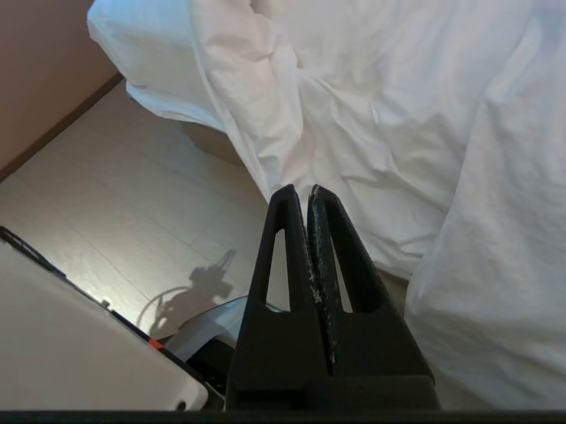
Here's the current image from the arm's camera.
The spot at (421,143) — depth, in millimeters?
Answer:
469 mm
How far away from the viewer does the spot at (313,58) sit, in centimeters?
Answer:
59.4 cm
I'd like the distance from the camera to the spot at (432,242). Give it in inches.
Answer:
20.3 in
